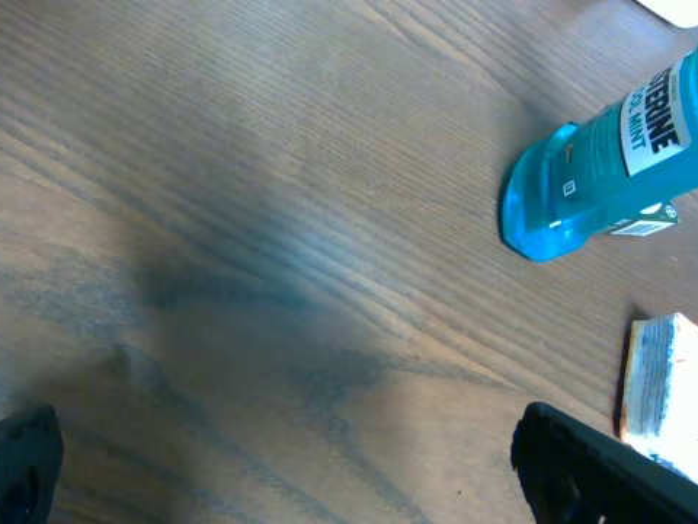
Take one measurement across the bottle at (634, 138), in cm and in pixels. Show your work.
Actual span ≈ 4.8 cm
Opposite edges: (612, 105), (672, 197)
Apparent span = sqrt((672 - 612)^2 + (197 - 105)^2) = 110 px
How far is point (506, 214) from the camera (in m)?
0.246
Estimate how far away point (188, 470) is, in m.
0.163
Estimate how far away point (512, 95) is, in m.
0.294
